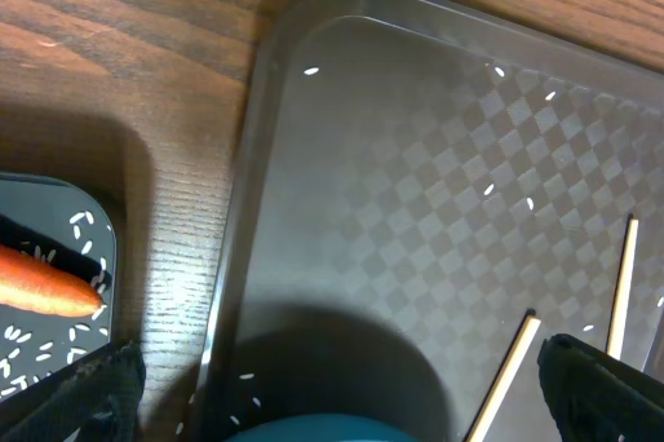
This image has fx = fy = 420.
### I want to know how far the brown tray at (x=461, y=145) is from the camera.
Approx. 225 mm

### Vertical offset of the brown tray at (x=461, y=145) w.r.t. gripper axis, tool frame.
Up: 4 mm

### The gripper needs to line up with the brown tray at (x=461, y=145); what side-to-side move does that take?
Right: 64 mm

